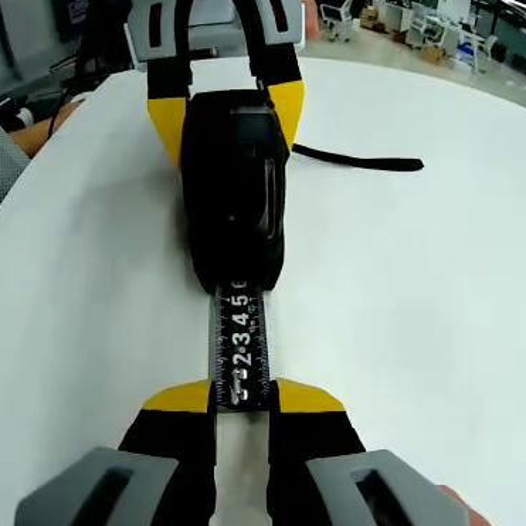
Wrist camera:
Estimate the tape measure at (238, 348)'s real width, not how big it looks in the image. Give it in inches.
about 0.9 inches
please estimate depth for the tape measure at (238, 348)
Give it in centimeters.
about 12.6 centimeters
